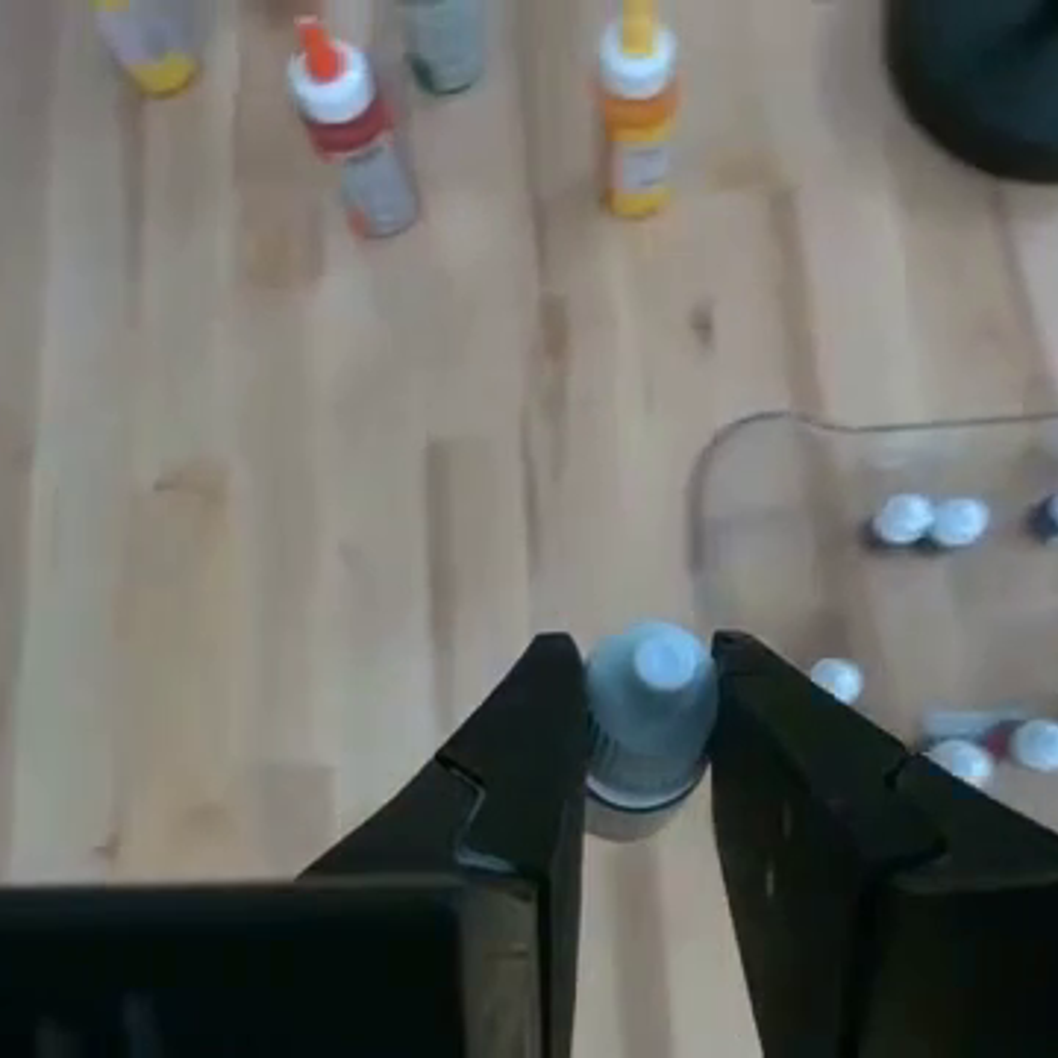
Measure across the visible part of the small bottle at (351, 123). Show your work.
True size ≈ 3.1 cm
Edge pixels: (312, 140), (385, 110)
Size in pixels = sqrt((385 - 312)^2 + (140 - 110)^2) = 79 px
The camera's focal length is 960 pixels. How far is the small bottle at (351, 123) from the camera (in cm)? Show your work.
Depth = focal length * true size / size in pixels = 960 * 3.1 / 79 = 37.7 cm
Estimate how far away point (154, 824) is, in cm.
39.2
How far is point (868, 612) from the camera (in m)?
0.399
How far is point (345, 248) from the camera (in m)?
0.445
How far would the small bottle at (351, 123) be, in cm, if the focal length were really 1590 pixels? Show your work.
Depth = focal length * true size / size in pixels = 1590 * 3.1 / 79 = 62.4 cm
